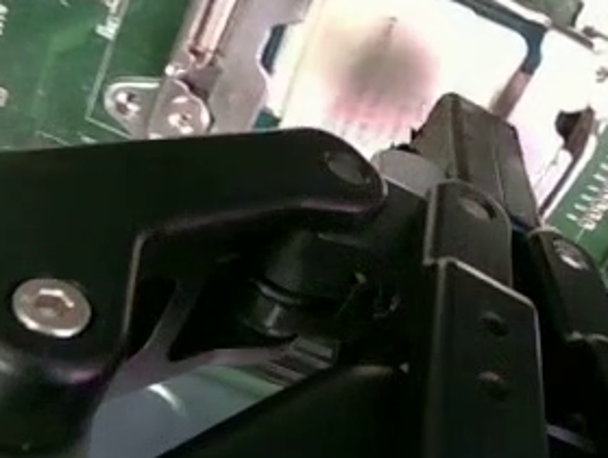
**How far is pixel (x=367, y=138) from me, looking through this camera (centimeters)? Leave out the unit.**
17.3

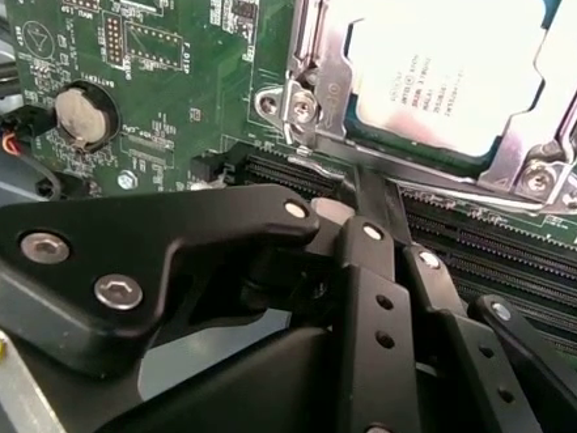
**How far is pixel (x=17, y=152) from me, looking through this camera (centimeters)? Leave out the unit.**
18.4

